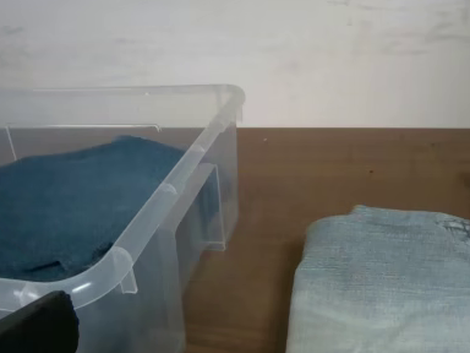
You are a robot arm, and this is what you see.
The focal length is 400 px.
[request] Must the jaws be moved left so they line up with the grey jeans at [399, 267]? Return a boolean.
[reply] false
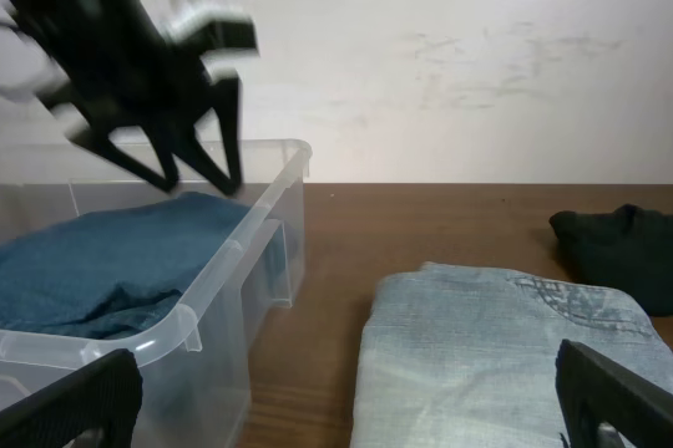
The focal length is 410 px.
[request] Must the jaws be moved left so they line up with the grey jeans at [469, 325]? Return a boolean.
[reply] false
